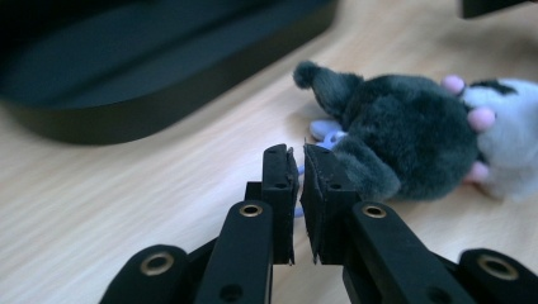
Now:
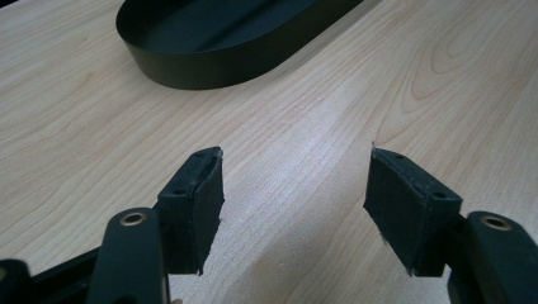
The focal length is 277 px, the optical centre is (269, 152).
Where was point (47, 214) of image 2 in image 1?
out of view
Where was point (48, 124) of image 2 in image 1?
out of view
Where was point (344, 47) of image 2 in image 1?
[261, 110]
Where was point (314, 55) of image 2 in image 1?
[224, 115]
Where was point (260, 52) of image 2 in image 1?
[150, 111]
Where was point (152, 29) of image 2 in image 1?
[36, 45]
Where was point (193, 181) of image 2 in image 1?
on the gripper
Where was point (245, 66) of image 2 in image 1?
[129, 126]
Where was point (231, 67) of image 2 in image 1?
[109, 126]
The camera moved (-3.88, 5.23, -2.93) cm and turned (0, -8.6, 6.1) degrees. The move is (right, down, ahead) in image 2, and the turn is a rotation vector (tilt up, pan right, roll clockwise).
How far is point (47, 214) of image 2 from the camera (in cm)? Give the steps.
Match in image 1: out of view, so can't triangulate
Depth ~ 15.3 cm
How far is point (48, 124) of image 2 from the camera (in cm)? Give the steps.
Match in image 1: out of view, so can't triangulate
Depth ~ 19.8 cm
